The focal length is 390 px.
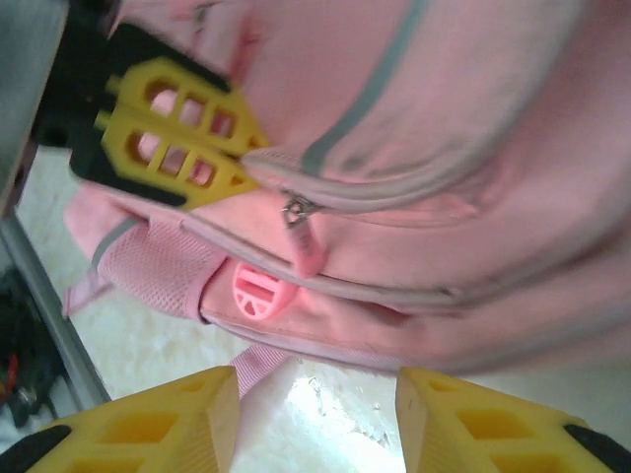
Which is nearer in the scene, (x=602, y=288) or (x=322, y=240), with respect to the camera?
(x=602, y=288)

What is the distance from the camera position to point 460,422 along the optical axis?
0.217 ft

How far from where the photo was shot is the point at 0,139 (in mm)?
108

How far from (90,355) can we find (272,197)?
0.26 m

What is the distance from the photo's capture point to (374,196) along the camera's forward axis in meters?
0.13

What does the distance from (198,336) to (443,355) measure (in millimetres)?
172

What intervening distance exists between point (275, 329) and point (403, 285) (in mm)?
67

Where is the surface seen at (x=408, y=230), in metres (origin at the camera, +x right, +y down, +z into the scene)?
(0.035, -0.004, 0.144)

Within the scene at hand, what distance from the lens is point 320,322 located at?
16.4 cm

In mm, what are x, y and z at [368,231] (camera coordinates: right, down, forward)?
(20, -4, 152)

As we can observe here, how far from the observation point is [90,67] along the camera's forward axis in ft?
0.38

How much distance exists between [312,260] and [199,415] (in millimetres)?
89

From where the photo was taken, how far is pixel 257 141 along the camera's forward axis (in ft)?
0.51

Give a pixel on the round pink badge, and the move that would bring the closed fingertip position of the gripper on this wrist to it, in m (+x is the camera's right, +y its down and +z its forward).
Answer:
(258, 292), offset (-0.027, -0.011, 0.088)

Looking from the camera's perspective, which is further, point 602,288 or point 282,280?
point 282,280

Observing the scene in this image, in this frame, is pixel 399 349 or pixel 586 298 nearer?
pixel 586 298

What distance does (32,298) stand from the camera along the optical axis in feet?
1.36

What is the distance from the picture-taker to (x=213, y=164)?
14.7cm
